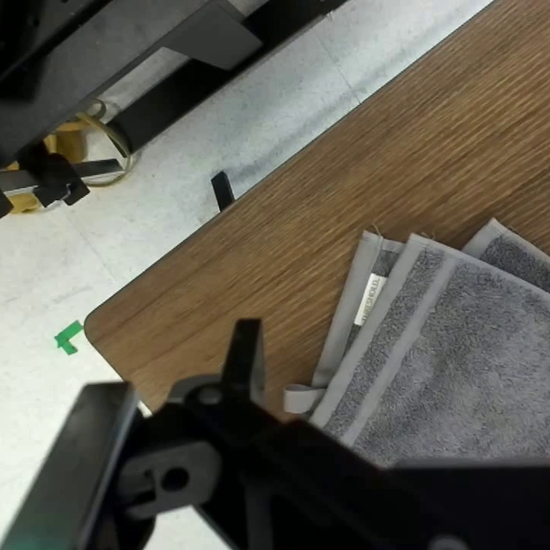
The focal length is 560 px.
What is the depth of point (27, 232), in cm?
111.9
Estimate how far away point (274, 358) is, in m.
0.428
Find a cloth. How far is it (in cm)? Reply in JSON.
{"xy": [449, 390], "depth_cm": 41.6}
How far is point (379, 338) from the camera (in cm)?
41.0
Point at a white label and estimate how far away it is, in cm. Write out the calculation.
Location: (374, 283)
Edges: (354, 324), (379, 275)
Size in pixels = sqrt((379 - 354)^2 + (324 - 275)^2) = 55 px
Physical size: about 4.1 cm
Depth = focal length * physical size / size in pixels = 560 * 4.1 / 55 = 41.7 cm
